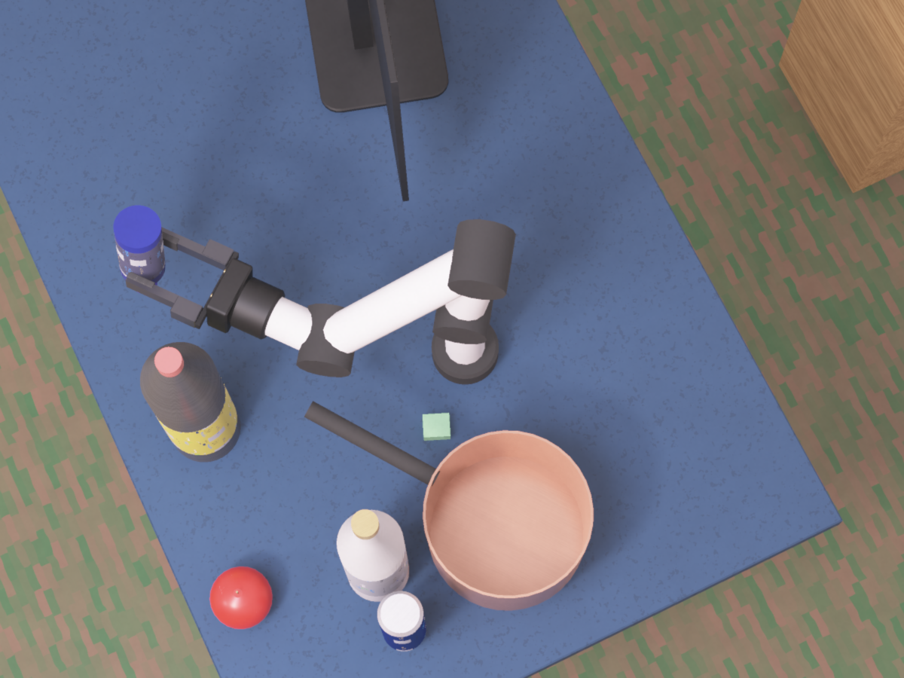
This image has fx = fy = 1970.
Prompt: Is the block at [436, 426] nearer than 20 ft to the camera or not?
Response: Yes.

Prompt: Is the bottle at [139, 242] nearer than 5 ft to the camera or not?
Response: No.

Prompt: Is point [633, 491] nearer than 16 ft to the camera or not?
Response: Yes.

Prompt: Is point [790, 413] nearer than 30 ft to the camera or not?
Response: Yes.

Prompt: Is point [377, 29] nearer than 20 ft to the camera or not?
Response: Yes.

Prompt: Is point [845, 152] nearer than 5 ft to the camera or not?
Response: No.

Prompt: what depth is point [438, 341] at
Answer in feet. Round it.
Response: 8 ft.

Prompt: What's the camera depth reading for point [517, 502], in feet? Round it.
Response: 8 ft.

